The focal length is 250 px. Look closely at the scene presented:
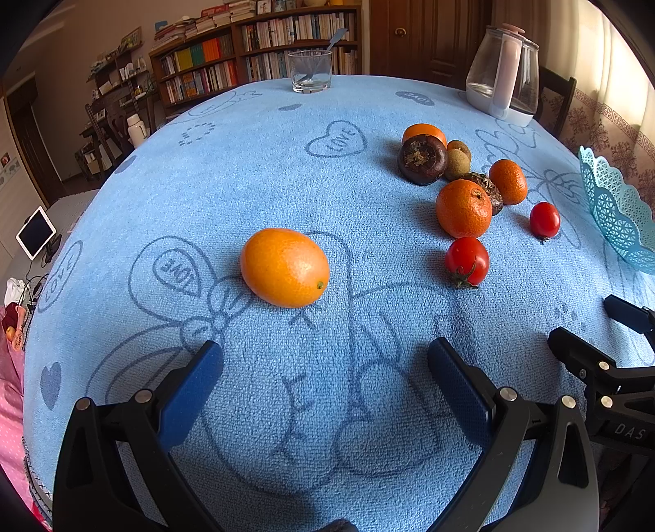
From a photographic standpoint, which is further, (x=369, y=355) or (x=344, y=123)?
(x=344, y=123)

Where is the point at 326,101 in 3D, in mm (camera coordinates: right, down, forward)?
(1, -240, 302)

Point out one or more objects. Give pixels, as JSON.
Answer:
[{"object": "tablet", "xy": [35, 235]}, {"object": "glass tumbler", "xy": [310, 71]}]

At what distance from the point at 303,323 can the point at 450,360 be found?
69 millimetres

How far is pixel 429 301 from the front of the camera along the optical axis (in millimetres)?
125

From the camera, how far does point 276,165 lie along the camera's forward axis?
0.203 metres

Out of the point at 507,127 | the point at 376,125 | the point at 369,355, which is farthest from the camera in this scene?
the point at 507,127

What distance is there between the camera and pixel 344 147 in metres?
0.218

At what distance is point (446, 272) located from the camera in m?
0.135

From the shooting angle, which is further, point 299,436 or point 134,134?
point 134,134

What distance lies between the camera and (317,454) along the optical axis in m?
0.082

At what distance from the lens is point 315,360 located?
0.107m

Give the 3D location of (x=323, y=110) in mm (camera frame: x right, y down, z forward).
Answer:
(-3, -205, 277)

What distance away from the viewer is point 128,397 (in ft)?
0.289

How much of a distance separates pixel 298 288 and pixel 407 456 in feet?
0.289

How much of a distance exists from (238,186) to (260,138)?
0.287 ft

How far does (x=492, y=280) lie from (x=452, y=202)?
0.054m

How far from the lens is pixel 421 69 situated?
1.231 metres
